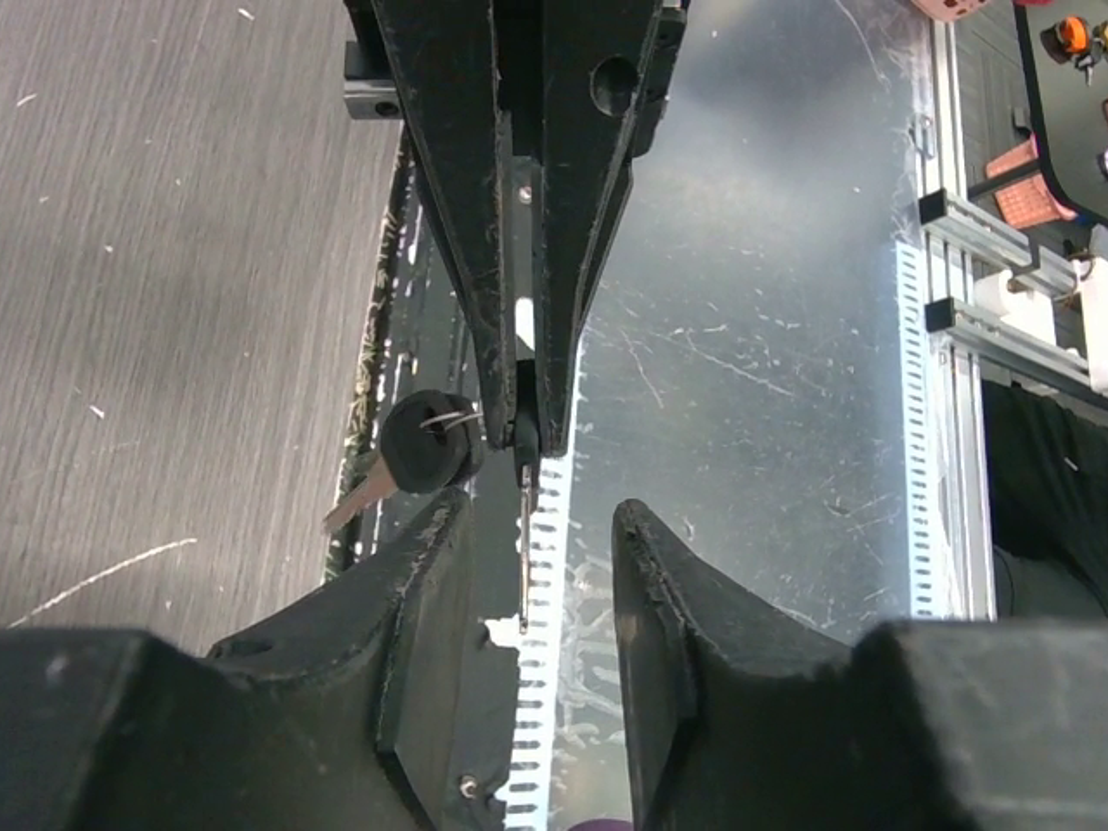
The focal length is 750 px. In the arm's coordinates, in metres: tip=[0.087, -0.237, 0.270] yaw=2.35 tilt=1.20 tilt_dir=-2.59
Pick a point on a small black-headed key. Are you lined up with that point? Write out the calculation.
Small black-headed key: at (428, 457)
Where the gripper would land if lowered straight down: (280, 575)
Error right in the picture ≈ -0.002 m
Error up in the picture ≈ 0.020 m
Picture right, in the arm's axes = (cos(yaw), sin(yaw)) = (cos(2.35), sin(2.35)) = (-0.703, 0.711)
Picture up, in the arm's axes = (-sin(yaw), cos(yaw)) = (-0.711, -0.703)
Move = error right × picture right + error up × picture up = -0.002 × (-0.703, 0.711) + 0.020 × (-0.711, -0.703) = (-0.013, -0.015) m
New position = tip + move = (0.087, -0.237) + (-0.013, -0.015) = (0.074, -0.252) m
Length of the move = √((-0.013)² + (-0.015)²) = 0.01985 m
Lined up (within 0.02 m)? 0.01985 < 0.02, so yes
